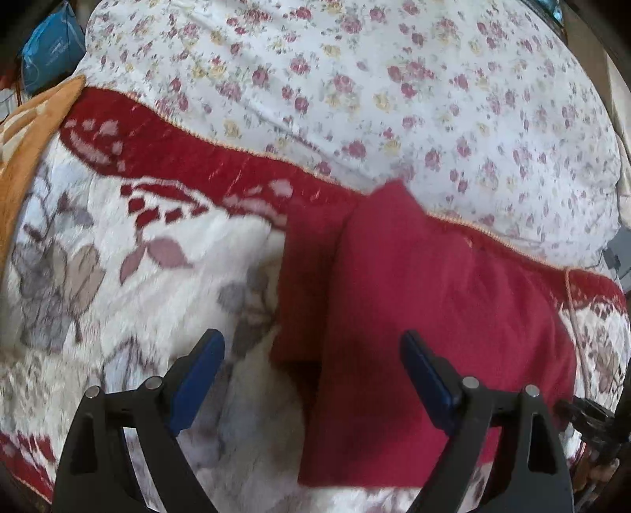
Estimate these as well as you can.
<question>distance from the spot at x=398, y=96 to the flowered sheet at x=394, y=79? Tell me briefly.</question>
<answer>2.8 cm</answer>
<question>Tell me how far into the scene the flowered sheet at x=394, y=79 sits, measured from the camera. Tell me briefly.</question>
<answer>I'd estimate 24.8 cm.</answer>
<question>How far off is the spot at x=448, y=123 from whoever took this picture? Tell me briefly.</question>
<answer>It's 26.7 cm away.</answer>
<question>Where along the depth axis is the spot at x=204, y=289, counting from the camera? Tell me briefly.</question>
<answer>Its depth is about 16.5 cm.</answer>
<question>What distance is the plush blanket at x=138, y=316 from the camera at? Tell me briefly.</question>
<answer>The plush blanket at x=138, y=316 sits about 14.9 cm away.</answer>
<question>Depth estimate for the spot at x=115, y=357, please. Tell me briefly.</question>
<answer>Approximately 12.5 cm.</answer>
<question>How far are the plush blanket at x=138, y=316 and the spot at x=204, y=289 from each other? Tell me briefly.</question>
<answer>About 6.2 cm apart.</answer>
<question>the spot at x=417, y=194 further than 14 cm from cam
(Y/N)</question>
<answer>Y</answer>
